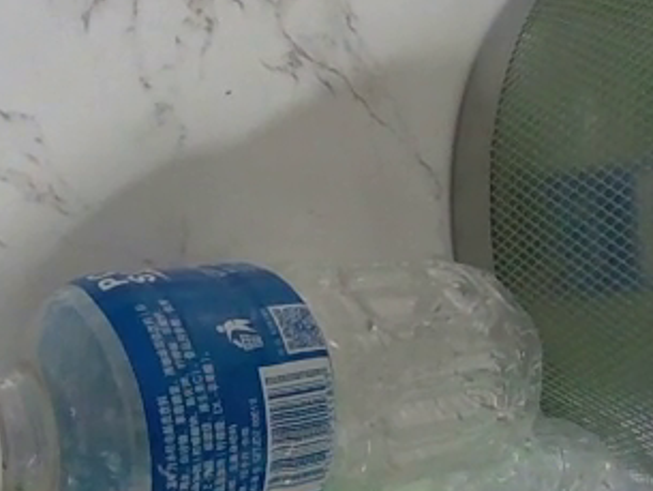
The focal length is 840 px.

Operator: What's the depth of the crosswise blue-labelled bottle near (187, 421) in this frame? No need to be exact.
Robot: Around 15 cm.
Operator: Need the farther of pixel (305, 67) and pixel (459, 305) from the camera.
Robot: Pixel (305, 67).
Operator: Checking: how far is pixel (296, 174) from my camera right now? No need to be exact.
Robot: Around 25 cm.
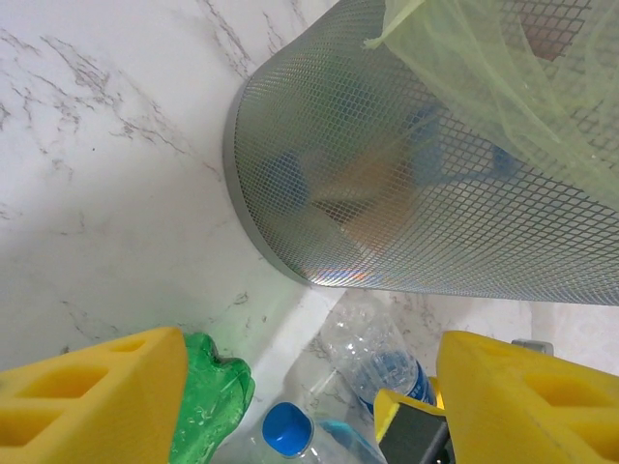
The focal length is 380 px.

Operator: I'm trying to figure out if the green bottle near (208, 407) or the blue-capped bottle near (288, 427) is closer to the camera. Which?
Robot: The green bottle.
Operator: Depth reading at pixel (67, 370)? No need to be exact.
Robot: Around 7 cm.
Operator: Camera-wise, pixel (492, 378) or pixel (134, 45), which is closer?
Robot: Pixel (492, 378).
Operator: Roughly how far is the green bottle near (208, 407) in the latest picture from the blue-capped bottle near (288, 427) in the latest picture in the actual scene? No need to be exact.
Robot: Around 8 cm.
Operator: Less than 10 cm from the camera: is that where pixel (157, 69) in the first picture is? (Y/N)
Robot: N.
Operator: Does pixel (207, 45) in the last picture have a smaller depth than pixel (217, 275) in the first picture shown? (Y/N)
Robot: N.
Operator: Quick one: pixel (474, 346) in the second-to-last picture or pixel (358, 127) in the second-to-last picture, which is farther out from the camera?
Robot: Pixel (358, 127) in the second-to-last picture.
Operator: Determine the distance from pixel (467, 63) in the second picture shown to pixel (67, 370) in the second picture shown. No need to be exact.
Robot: Around 15 cm.
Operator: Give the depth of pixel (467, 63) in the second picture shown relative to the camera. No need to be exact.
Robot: Around 13 cm.
